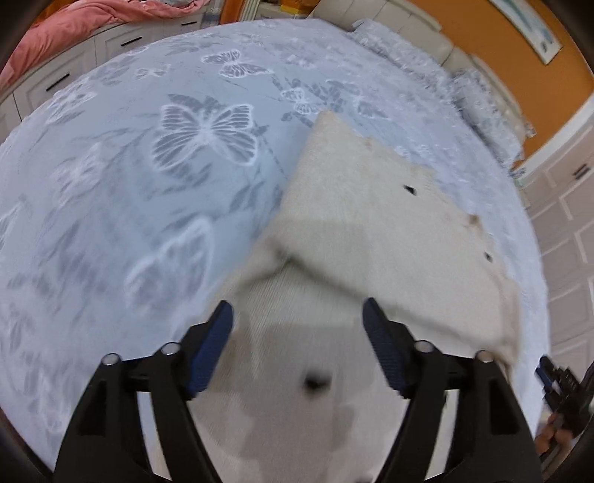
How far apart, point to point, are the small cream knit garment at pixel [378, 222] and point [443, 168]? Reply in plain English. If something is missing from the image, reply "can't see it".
Straight-line distance, the small cream knit garment at pixel [378, 222] to point [443, 168]: 32.9 cm.
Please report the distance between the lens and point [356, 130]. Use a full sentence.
Point [356, 130] is at a depth of 30.9 cm.
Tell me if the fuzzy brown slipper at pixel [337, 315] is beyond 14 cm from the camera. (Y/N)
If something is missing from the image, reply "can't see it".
can't see it
